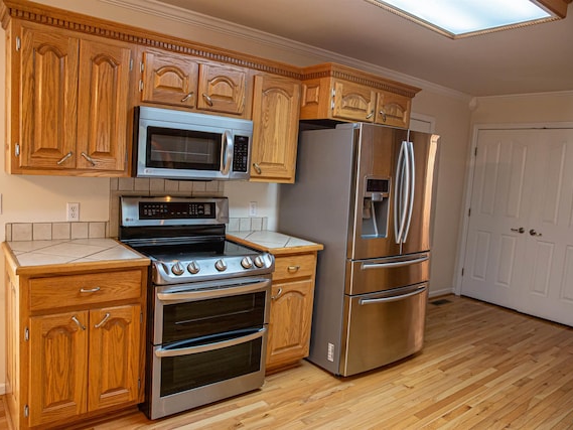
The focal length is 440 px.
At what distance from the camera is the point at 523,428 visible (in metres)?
2.59

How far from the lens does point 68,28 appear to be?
2.22m

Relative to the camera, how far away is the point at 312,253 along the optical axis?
304 centimetres

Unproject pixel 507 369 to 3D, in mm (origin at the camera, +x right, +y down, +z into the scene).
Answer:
(1703, 1189, 3391)

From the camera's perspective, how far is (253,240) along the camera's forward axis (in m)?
3.02

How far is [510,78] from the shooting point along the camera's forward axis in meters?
4.05

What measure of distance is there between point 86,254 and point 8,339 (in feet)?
2.37

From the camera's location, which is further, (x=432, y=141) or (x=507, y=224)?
(x=507, y=224)

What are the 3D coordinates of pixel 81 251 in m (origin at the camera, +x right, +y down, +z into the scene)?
(-1.09, 0.19, 2.36)

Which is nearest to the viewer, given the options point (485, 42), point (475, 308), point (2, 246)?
point (2, 246)

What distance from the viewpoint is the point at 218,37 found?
306cm

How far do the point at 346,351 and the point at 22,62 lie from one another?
8.20ft

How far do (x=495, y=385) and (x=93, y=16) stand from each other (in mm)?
3458

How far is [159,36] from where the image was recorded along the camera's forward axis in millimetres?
2462

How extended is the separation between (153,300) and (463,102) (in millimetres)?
4233

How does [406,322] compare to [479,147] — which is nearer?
[406,322]

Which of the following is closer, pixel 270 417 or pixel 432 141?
pixel 270 417

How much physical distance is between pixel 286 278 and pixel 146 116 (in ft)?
4.35

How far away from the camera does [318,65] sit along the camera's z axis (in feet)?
9.90

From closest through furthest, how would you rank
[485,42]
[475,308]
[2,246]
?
[2,246] < [485,42] < [475,308]

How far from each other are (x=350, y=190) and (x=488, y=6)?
1.27m

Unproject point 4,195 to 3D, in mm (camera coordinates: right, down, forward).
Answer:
(-1557, -106, 2469)

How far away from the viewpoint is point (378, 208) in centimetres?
308
